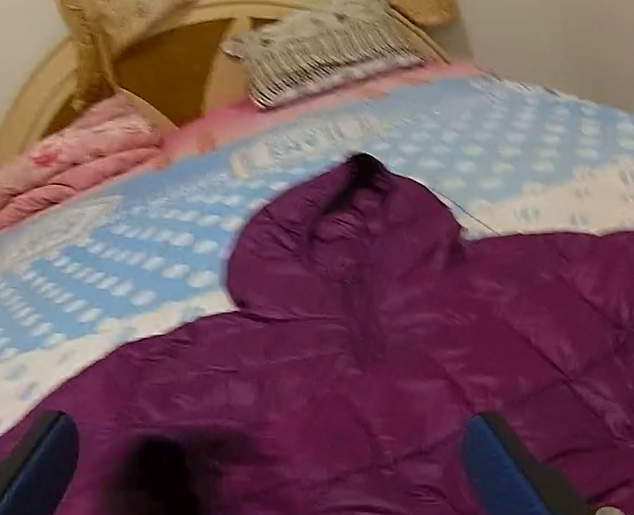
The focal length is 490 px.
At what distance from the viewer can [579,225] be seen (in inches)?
16.33

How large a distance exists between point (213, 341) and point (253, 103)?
4.128 ft

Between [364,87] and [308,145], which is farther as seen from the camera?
[364,87]

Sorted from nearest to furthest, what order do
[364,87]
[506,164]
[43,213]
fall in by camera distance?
[506,164]
[43,213]
[364,87]

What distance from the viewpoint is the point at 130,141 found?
4.196ft

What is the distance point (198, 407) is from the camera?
30.3 cm

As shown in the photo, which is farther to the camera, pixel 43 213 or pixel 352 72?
pixel 352 72

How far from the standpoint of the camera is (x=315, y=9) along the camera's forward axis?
58.57 inches

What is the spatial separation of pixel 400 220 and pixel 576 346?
24.1cm

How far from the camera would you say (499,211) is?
19.04 inches

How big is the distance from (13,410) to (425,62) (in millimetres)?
1449

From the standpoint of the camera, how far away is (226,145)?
3.725 ft

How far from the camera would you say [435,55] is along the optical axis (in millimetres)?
1549

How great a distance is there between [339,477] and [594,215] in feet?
1.164

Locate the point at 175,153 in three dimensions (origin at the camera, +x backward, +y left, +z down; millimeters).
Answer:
(-1245, 374, -280)

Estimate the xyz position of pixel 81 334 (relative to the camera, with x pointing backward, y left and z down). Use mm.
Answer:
(-496, 263, 86)

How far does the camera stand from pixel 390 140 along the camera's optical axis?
79.8 cm
